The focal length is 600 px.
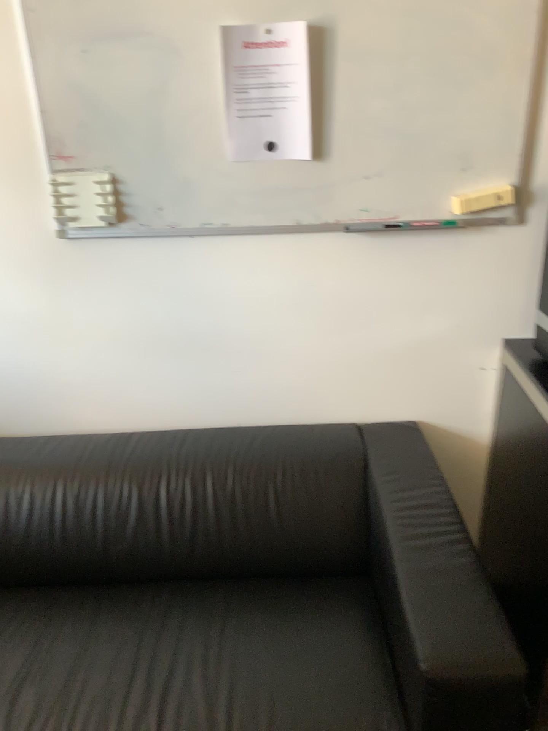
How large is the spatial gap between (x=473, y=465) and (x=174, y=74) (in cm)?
140

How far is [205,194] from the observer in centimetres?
156

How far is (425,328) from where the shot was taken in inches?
67.2

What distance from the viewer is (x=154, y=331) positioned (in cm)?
174

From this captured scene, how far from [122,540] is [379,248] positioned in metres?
1.04

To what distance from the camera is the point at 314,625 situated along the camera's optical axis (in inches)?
56.1

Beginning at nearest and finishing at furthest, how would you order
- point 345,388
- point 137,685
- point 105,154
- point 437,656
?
1. point 437,656
2. point 137,685
3. point 105,154
4. point 345,388

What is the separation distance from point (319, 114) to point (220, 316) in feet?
1.96

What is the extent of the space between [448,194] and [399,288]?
28 centimetres

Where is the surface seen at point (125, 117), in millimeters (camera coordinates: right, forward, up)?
(-361, 1482, 589)

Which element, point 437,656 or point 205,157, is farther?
point 205,157

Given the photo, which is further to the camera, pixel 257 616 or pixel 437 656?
pixel 257 616

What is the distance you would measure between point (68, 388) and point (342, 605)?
100 centimetres

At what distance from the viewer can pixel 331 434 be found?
5.98ft

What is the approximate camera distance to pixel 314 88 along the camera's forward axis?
4.71 feet

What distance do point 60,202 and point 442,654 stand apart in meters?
1.36

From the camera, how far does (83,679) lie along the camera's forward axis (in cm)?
131

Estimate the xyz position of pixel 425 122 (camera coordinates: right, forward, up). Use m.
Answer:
(0.37, 1.47, 0.57)

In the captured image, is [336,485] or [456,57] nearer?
[456,57]

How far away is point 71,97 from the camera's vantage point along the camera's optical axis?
1.47m

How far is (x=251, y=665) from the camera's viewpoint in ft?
4.29

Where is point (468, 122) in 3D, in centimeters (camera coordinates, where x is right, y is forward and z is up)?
(47, 146, 57)

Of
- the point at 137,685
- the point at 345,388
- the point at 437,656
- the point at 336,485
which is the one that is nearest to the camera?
the point at 437,656
